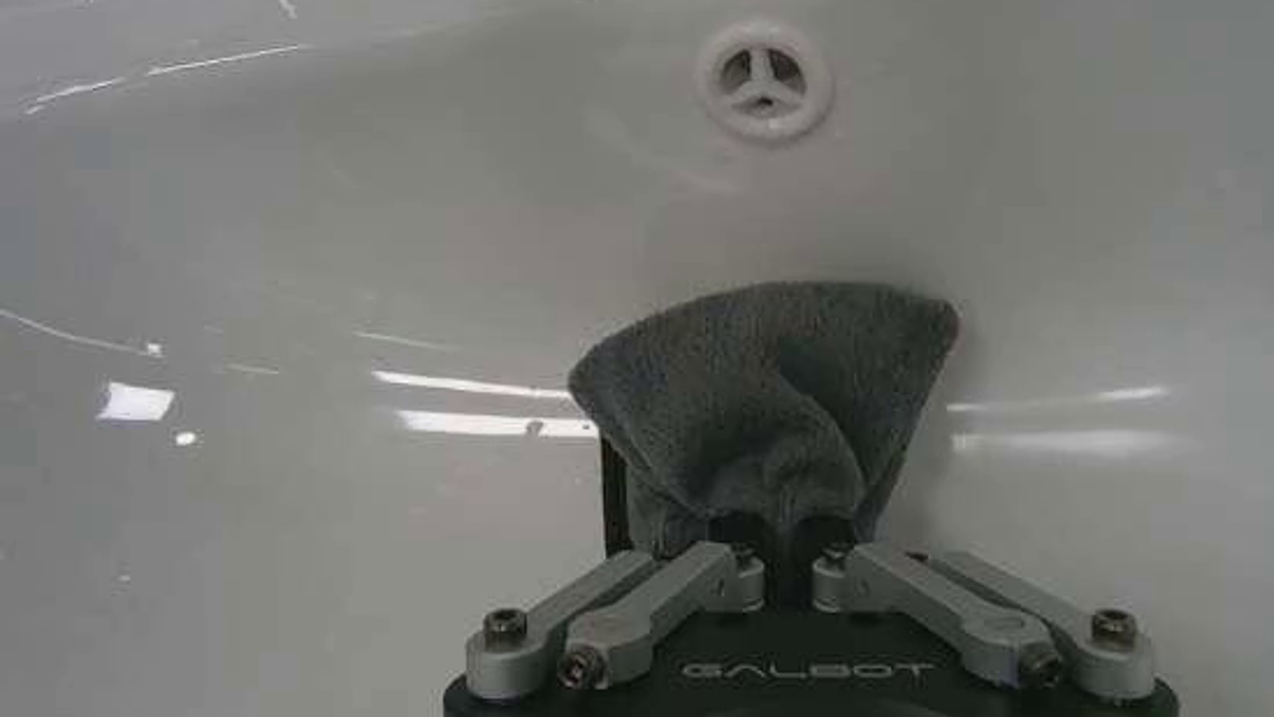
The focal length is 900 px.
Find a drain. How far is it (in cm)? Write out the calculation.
Location: (759, 75)
Edges: (697, 81), (829, 81)
Size in the image = 829 − 697 = 132 px
Real size ≈ 2.6 cm
Distance = focal length × real size ÷ size in the image = 900 × 2.6 ÷ 132 = 17.7 cm
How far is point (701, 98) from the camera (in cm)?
17.7
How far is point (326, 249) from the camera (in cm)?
21.8
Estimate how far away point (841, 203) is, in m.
0.184
